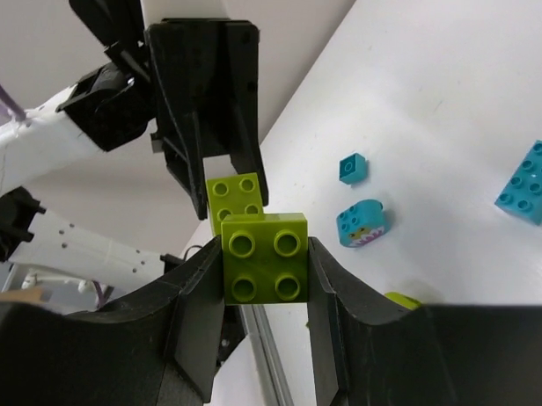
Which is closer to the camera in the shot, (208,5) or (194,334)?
(194,334)

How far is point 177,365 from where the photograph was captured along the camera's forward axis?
0.246 ft

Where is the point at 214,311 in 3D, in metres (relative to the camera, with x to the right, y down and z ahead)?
(-0.018, 0.036, 0.114)

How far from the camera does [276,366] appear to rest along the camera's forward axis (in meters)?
0.47

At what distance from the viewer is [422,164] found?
392mm

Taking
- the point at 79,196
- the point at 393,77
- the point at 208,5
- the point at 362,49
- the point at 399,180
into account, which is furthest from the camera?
the point at 79,196

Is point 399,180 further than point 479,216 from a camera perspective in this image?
Yes

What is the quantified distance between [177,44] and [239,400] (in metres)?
0.49

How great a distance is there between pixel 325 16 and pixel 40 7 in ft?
1.66

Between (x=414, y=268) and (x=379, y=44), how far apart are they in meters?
0.38

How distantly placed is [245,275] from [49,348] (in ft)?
0.29

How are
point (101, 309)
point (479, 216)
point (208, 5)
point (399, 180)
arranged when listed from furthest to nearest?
point (399, 180)
point (479, 216)
point (208, 5)
point (101, 309)

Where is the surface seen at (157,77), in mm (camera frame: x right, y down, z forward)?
(-74, -82, 225)

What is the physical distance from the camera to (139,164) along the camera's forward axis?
2.513ft

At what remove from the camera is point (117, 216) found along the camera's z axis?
2.703ft

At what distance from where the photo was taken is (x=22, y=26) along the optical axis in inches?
22.70

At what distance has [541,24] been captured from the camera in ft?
1.09

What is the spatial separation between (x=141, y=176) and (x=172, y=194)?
83 millimetres

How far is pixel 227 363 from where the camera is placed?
1.871 ft

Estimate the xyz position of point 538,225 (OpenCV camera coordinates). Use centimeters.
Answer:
(21.8, 1.8, 27.3)

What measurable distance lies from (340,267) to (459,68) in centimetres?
39.7

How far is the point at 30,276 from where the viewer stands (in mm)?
784
